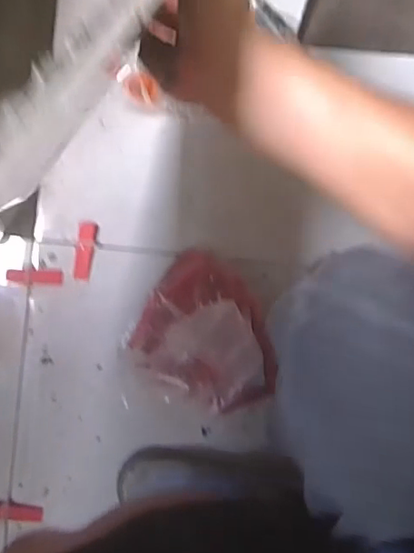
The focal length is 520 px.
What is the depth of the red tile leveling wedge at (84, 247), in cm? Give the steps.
Endpoints: (90, 221), (80, 280)
True size ≈ 7.7 cm
Size in pixels = sqrt((90 - 80)^2 + (280 - 221)^2) = 60 px
Distance = focal length * true size / size in pixels = 520 * 7.7 / 60 = 66.7 cm
